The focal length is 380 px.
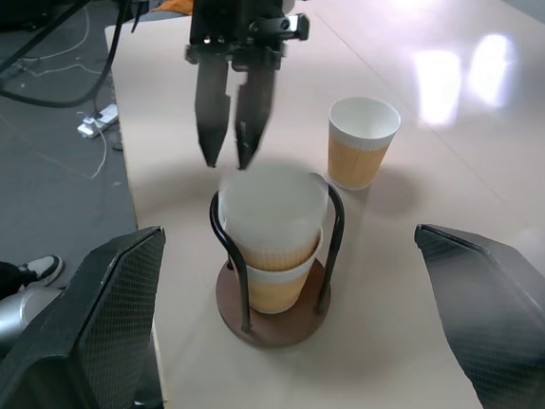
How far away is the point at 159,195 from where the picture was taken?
0.418m

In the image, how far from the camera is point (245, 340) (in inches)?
12.37

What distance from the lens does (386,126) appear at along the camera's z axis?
15.36 inches

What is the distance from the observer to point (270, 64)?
23.3cm

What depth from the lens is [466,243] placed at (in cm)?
8.3

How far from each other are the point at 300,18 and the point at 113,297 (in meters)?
0.200

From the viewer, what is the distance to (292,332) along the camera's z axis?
12.51 inches

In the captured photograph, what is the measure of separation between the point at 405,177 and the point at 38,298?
1.464ft

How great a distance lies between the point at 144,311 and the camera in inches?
3.30

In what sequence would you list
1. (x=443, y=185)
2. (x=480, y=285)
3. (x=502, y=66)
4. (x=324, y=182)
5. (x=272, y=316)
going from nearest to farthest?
(x=480, y=285) → (x=324, y=182) → (x=272, y=316) → (x=443, y=185) → (x=502, y=66)

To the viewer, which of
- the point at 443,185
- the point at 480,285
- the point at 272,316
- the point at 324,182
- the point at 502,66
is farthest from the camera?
the point at 502,66

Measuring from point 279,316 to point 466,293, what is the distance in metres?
0.259

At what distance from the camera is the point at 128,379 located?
0.236 feet

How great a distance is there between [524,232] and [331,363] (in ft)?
0.835

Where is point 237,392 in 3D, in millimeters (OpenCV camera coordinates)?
(-27, 148, 291)

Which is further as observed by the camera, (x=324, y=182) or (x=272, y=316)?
(x=272, y=316)

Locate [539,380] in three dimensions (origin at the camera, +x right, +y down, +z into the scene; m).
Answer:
(0.044, 0.029, 0.063)

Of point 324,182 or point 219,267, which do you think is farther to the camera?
point 219,267

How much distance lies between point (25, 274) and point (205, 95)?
1133 millimetres

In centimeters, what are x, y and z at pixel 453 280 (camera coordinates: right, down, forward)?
(4.1, 1.7, 8.6)

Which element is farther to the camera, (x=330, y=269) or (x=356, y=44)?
(x=356, y=44)

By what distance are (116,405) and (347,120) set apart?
38.0cm

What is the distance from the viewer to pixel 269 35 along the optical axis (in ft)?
0.716
